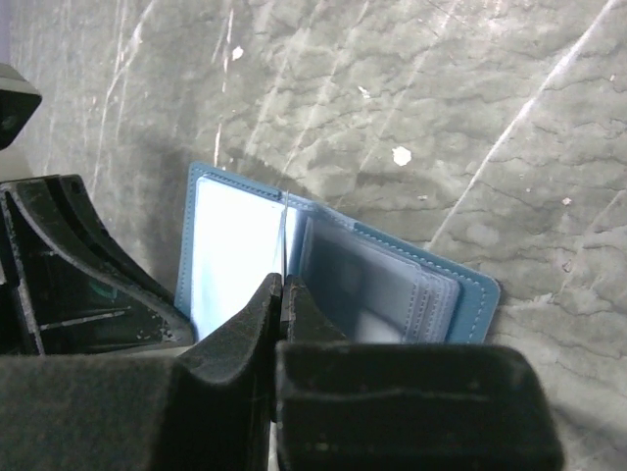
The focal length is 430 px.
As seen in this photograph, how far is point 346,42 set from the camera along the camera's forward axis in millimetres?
166

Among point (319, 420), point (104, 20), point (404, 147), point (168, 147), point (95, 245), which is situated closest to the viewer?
point (319, 420)

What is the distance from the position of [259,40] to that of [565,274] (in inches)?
6.44

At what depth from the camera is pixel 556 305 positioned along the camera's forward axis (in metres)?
0.123

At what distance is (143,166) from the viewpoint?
0.987ft

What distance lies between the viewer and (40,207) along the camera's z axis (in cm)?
21.5

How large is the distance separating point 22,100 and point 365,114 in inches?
7.10

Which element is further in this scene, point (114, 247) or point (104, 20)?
point (104, 20)

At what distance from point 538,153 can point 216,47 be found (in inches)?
6.86

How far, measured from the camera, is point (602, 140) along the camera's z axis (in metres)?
0.111

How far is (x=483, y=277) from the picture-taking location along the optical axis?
0.134 metres

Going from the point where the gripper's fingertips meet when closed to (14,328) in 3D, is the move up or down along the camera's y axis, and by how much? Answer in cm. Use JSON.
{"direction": "down", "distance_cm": 3.1}

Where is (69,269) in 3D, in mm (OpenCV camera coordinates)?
(-131, 18, 224)

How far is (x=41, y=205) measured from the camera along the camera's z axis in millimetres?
215

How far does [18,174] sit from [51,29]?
0.275 m

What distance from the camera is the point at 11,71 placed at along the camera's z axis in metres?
0.216

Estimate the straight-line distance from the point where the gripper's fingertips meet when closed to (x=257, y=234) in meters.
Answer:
0.050

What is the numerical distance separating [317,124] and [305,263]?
0.059 meters

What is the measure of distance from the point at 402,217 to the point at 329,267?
0.035 m

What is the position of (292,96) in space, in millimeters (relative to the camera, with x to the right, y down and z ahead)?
(-10, -62, 189)

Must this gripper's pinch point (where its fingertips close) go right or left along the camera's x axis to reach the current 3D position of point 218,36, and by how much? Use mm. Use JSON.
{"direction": "left", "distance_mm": 41}

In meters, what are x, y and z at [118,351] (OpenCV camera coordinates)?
(-0.108, 0.064, 0.232)

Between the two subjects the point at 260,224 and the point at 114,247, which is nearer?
the point at 260,224

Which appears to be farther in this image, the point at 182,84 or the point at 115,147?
the point at 115,147

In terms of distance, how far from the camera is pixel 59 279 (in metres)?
0.223

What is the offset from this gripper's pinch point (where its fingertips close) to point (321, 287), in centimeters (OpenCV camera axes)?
(1.3, 0.3, 2.5)

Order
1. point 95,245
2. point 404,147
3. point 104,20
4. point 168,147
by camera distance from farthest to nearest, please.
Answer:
point 104,20 > point 168,147 > point 95,245 > point 404,147
